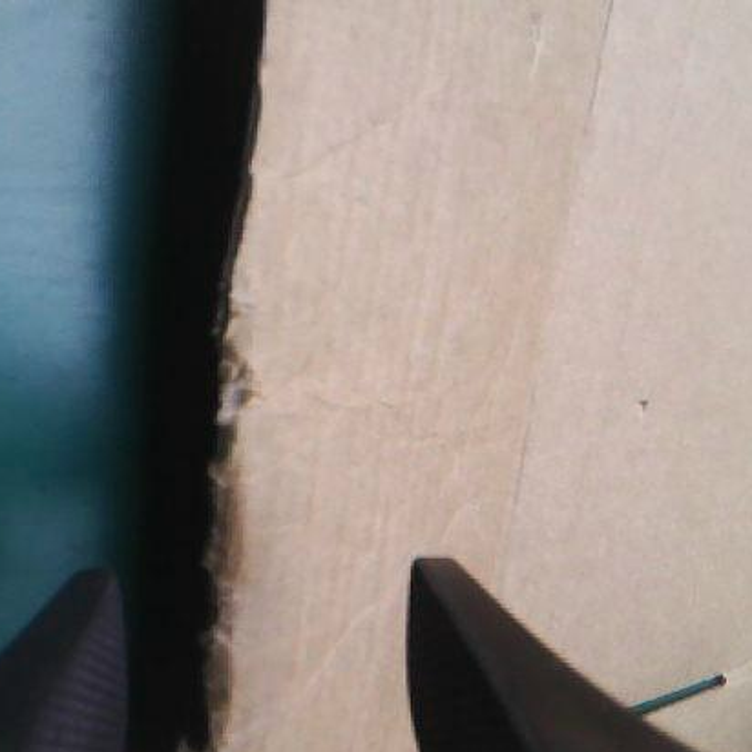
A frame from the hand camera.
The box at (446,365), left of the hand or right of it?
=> right
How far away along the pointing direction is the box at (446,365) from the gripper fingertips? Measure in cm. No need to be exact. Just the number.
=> 6
